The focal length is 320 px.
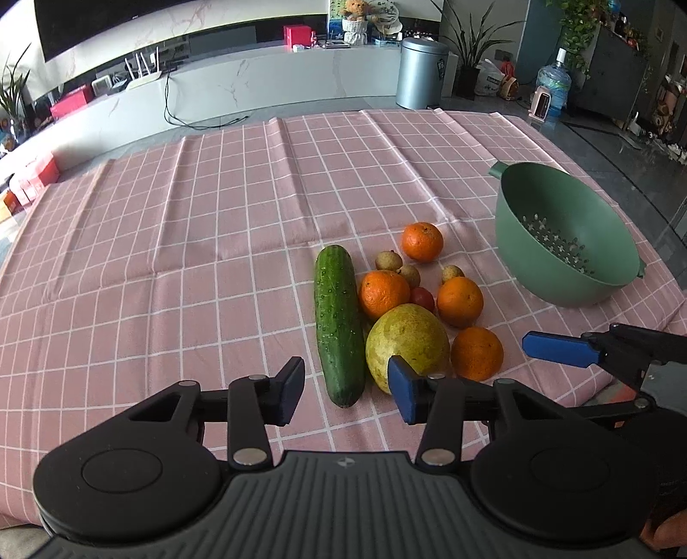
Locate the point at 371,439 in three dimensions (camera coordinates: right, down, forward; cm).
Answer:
(2.0, 11.7, 22.9)

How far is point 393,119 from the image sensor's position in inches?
21.59

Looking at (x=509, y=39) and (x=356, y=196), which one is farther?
(x=509, y=39)

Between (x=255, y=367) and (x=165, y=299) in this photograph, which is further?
(x=165, y=299)

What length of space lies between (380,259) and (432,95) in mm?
1591

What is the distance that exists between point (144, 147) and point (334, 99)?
1.068m

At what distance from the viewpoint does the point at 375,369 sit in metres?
0.226

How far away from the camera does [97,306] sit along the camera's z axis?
284 millimetres

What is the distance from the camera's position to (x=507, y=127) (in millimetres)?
588

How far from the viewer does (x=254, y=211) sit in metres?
0.376

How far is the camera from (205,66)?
1213 millimetres

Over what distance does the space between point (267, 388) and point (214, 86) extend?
173.1 cm

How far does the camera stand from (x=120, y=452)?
0.051 metres

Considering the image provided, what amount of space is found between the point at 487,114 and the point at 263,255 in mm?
633

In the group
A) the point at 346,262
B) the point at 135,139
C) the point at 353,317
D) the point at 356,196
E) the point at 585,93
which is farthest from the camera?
the point at 585,93

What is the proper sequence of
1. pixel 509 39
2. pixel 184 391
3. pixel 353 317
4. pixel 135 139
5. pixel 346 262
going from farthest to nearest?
pixel 509 39, pixel 135 139, pixel 346 262, pixel 353 317, pixel 184 391

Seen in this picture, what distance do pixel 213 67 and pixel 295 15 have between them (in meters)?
0.586

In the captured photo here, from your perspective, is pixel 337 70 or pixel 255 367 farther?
pixel 337 70

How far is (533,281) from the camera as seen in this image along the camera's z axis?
0.929ft

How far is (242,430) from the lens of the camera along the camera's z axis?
0.231 ft

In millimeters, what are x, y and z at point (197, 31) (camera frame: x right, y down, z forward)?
(-820, -1424, 1213)

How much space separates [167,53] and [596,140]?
9.901ft

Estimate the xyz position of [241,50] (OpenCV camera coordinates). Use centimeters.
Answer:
(-58.7, -135.1, 138.9)
